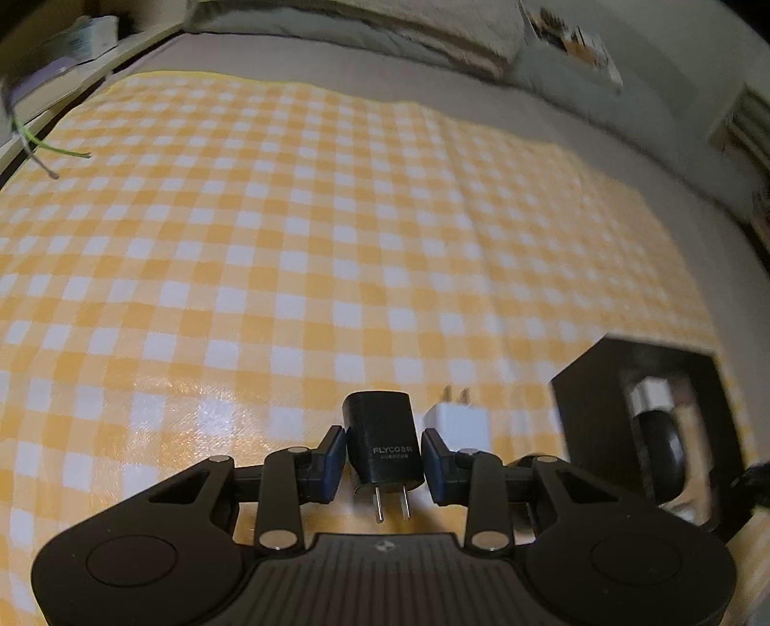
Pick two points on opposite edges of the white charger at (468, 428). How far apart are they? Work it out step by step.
Actual size ≈ 4.3 cm
Edge pixels: (439, 401), (491, 449)
Size in the image = √((491 - 439)² + (449 - 401)²) = 71 px
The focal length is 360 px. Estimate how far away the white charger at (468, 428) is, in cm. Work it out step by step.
Distance = focal length × actual size / size in the image = 360 × 4.3 / 71 = 21.8 cm
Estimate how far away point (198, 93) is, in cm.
32.9
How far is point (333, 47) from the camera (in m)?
0.553
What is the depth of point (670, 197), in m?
0.670
